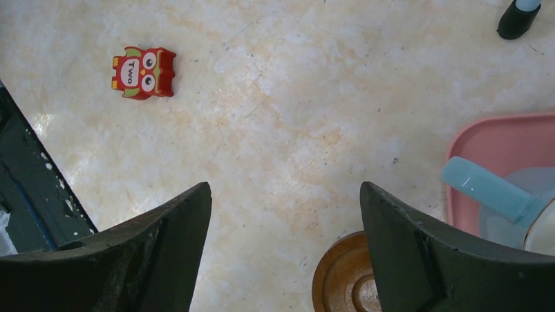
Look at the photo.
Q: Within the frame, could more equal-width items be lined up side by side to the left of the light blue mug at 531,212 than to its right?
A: Yes
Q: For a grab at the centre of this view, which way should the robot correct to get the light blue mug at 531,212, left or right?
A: Right
